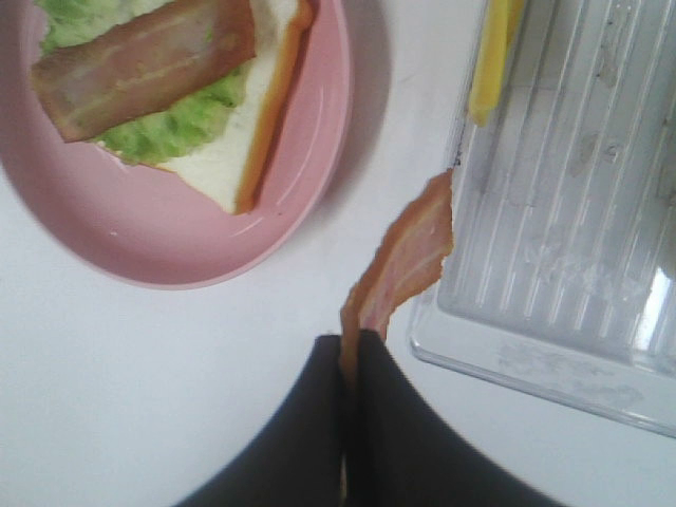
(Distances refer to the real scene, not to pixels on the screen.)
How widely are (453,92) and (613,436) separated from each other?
177 millimetres

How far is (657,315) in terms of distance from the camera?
0.776ft

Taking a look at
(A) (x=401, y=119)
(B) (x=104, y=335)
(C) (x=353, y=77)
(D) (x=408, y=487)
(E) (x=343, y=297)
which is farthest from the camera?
(B) (x=104, y=335)

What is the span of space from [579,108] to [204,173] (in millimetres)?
174

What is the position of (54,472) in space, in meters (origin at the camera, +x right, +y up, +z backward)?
(-0.187, -0.158, -0.352)

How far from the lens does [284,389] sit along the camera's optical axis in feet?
0.961

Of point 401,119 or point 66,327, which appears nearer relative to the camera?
point 401,119

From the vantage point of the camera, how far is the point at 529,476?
0.865 feet

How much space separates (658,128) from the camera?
225 millimetres

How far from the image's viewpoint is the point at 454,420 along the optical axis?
0.270 meters

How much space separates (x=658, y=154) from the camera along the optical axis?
8.93 inches

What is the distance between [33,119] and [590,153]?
28.6 centimetres

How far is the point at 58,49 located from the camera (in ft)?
0.856

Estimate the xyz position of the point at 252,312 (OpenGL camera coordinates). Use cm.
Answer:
(-4.6, -4.3, -29.1)

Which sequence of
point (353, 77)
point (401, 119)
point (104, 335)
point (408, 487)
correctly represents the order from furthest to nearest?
point (104, 335) → point (401, 119) → point (353, 77) → point (408, 487)

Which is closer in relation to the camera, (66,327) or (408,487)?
(408,487)

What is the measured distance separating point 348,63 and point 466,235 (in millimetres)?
97

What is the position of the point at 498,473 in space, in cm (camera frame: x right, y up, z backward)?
(2.0, -3.0, -6.7)

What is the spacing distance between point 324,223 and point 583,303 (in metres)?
0.128

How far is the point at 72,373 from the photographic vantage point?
0.333m

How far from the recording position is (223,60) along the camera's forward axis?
231 mm

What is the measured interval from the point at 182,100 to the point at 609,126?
193 millimetres

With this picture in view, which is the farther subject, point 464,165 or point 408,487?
point 464,165
